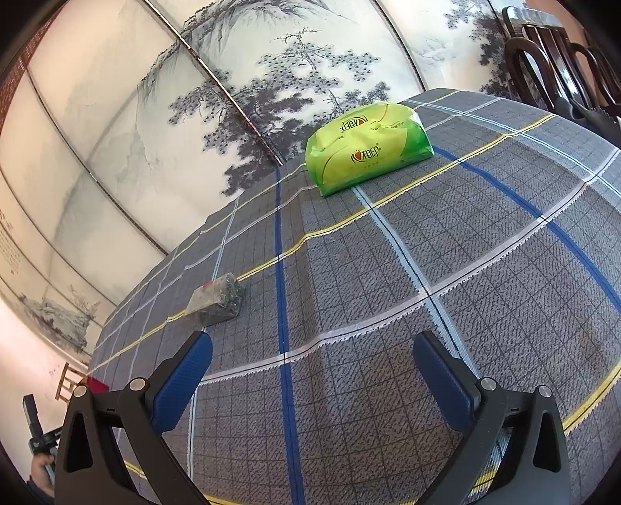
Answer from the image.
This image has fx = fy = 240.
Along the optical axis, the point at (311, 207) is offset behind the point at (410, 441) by 18.5 cm.
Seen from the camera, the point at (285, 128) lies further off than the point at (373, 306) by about 38.9 cm.
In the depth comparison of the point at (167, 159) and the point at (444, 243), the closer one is the point at (444, 243).
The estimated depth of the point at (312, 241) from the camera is 21.8 cm.
